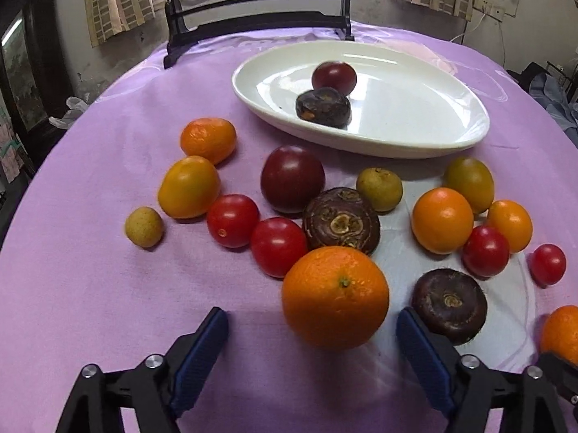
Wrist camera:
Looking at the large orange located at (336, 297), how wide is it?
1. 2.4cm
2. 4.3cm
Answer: 2
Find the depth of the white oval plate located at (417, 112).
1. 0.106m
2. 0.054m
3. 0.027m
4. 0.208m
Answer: 4
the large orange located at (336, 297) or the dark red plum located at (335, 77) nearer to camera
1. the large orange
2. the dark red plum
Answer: 1
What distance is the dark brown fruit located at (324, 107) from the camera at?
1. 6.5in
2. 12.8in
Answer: 1
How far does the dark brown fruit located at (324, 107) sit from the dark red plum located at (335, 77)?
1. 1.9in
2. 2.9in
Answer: 1
